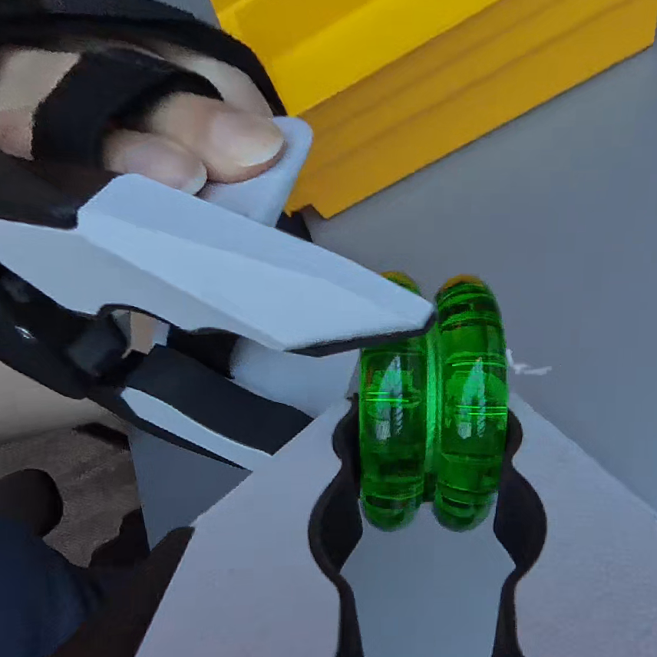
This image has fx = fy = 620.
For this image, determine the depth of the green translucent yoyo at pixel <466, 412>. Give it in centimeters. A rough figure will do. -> 10 cm
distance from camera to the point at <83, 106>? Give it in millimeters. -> 149 mm
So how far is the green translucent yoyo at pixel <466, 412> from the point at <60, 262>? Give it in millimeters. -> 85 mm
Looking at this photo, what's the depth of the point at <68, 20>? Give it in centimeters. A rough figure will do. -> 18 cm
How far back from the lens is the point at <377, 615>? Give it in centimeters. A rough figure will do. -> 35 cm
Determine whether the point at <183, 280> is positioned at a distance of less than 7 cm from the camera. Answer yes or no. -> no
